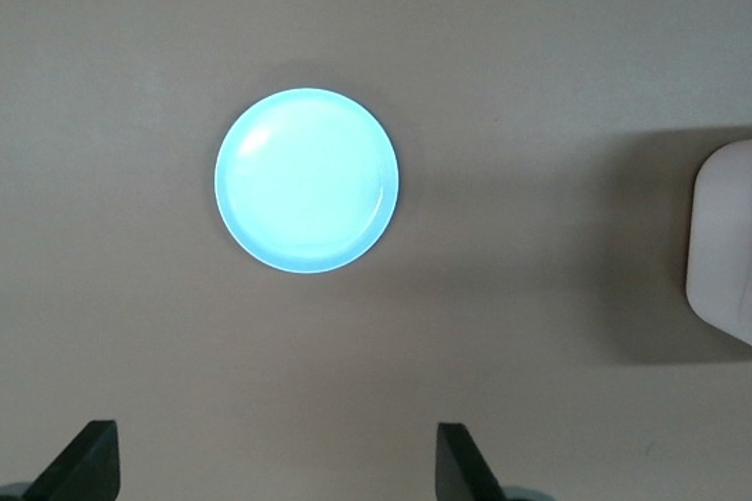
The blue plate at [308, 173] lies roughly 42 cm from the fingertips.
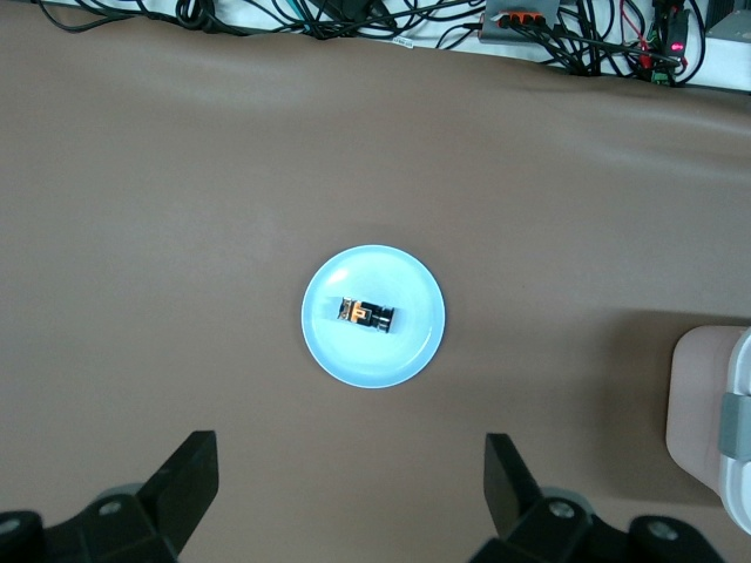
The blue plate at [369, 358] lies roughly 44 cm from the fingertips.
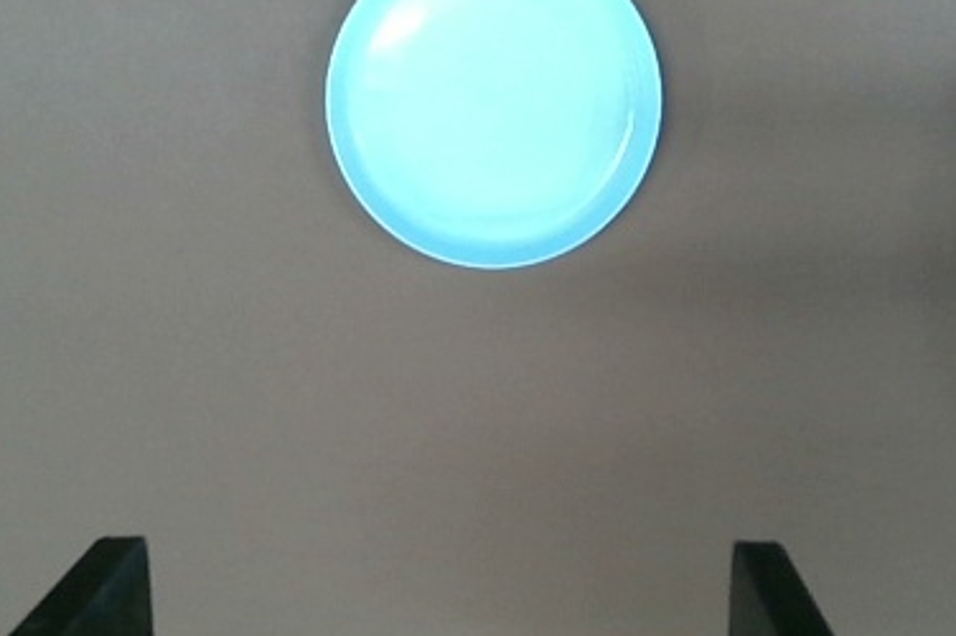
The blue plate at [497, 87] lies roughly 42 cm from the fingertips.
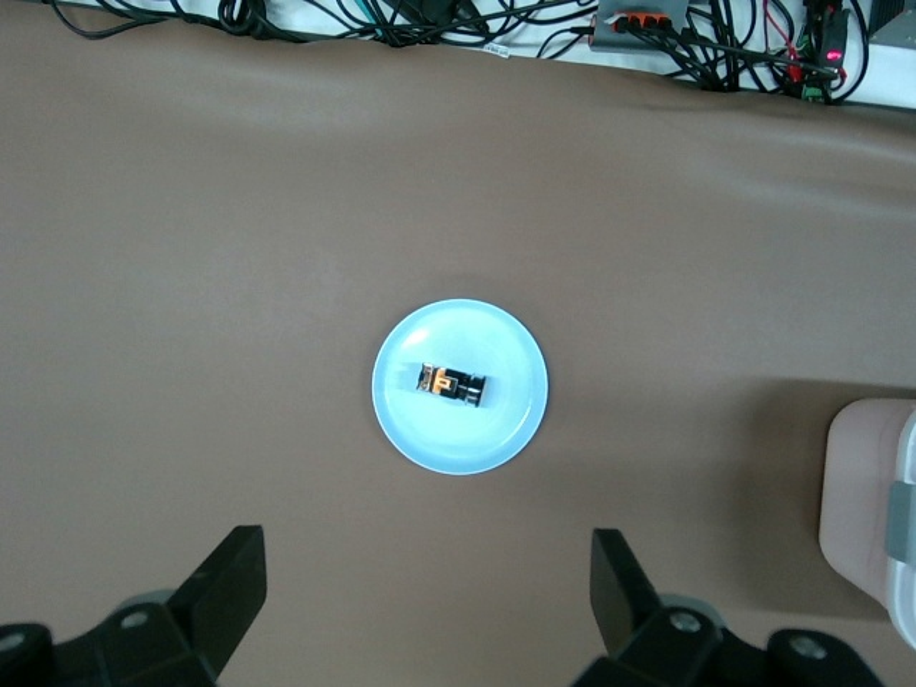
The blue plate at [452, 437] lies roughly 44 cm from the fingertips.
